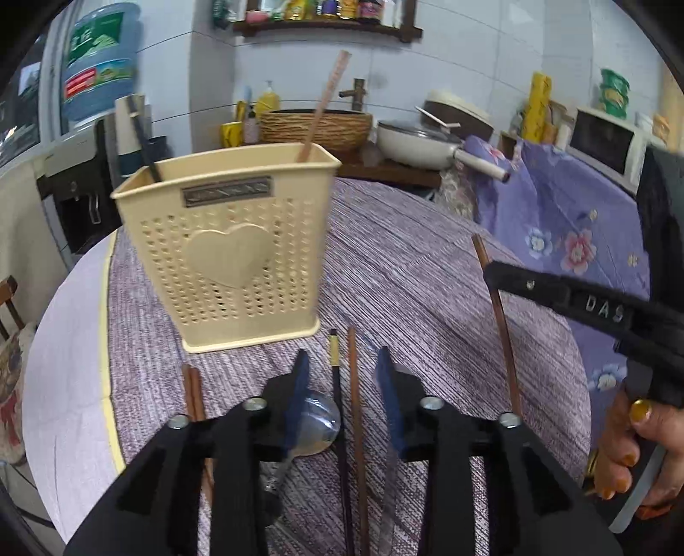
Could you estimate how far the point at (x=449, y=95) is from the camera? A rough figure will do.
The camera is 73 cm from the point at (x=449, y=95).

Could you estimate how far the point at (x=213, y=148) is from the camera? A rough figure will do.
The camera is 79 cm from the point at (x=213, y=148).

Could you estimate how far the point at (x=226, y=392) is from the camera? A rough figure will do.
The camera is 18 cm from the point at (x=226, y=392).

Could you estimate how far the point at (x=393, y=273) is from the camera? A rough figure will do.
The camera is 32 cm from the point at (x=393, y=273).

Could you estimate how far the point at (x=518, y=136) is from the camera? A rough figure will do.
The camera is 85 cm from the point at (x=518, y=136).

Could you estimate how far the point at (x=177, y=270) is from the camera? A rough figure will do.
The camera is 15 cm from the point at (x=177, y=270).

